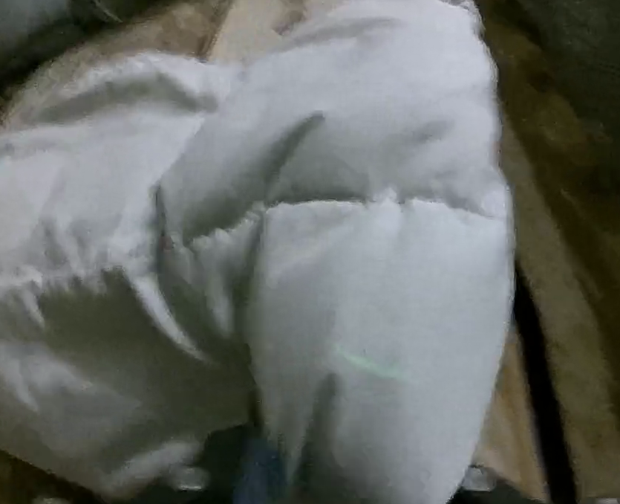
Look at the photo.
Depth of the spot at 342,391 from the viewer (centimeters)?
9.0 centimeters
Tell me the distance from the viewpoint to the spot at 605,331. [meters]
0.200 meters
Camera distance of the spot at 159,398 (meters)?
0.136 meters
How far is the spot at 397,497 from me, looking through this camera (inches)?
3.1 inches
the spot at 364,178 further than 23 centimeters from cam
No
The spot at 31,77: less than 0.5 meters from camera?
No
